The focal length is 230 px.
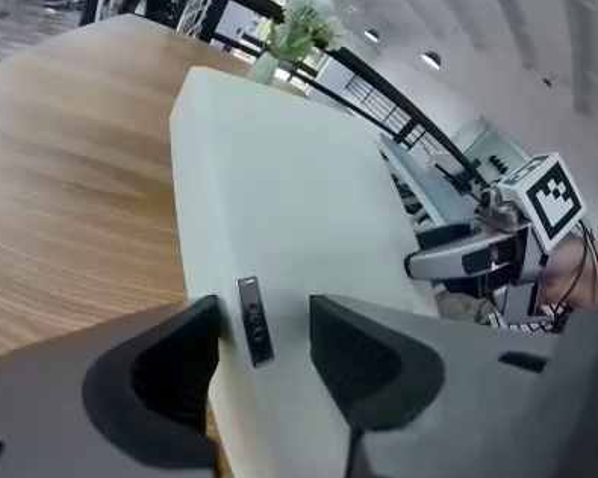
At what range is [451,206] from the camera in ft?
4.12

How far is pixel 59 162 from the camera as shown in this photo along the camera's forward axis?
0.497ft

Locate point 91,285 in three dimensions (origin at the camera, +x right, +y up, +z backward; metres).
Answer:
(-0.160, -0.046, -0.140)

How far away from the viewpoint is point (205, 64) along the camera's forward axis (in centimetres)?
48.8

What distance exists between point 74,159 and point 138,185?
8.1 cm

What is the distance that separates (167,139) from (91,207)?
158 millimetres

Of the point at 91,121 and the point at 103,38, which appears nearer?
the point at 91,121

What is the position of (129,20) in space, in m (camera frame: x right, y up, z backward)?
(-0.524, 0.680, -0.385)

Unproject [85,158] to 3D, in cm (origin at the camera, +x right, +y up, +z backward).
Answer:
(-23.5, 7.9, -17.6)

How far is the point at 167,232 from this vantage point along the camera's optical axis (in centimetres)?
20.9

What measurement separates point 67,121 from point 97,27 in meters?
0.44

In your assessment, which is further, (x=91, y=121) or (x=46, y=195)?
(x=91, y=121)

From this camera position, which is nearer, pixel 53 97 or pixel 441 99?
pixel 53 97

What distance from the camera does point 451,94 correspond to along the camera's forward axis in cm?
459.3

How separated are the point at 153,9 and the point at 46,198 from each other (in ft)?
7.70

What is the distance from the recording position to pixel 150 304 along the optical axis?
0.17 metres

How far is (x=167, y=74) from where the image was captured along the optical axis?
35.1 cm

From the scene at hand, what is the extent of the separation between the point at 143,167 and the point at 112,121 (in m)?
0.10

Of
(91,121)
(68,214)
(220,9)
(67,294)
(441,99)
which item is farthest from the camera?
(441,99)

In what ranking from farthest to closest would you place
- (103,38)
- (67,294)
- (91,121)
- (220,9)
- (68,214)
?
(220,9), (103,38), (91,121), (68,214), (67,294)

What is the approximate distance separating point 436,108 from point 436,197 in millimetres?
5600

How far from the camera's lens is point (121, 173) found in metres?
0.20

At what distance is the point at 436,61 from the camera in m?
3.83
